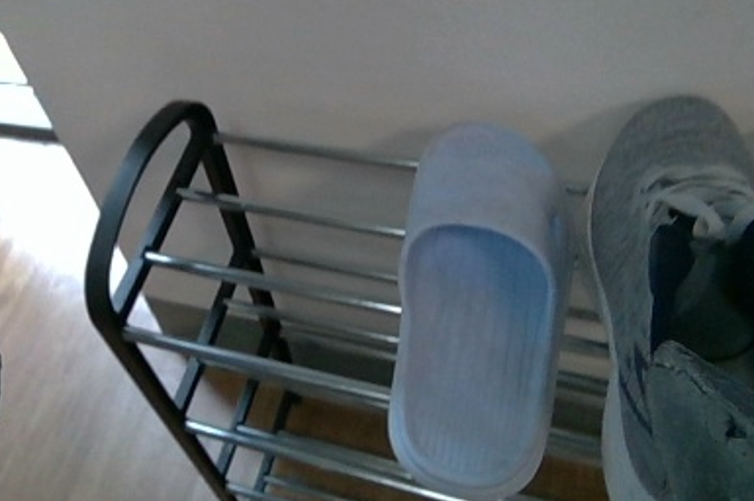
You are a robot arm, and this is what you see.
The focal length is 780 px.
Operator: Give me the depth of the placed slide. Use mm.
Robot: I'd estimate 450 mm.
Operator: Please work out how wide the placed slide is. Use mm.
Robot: Best guess: 90 mm.
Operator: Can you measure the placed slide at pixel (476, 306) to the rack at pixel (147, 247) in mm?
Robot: Straight line: 221 mm.
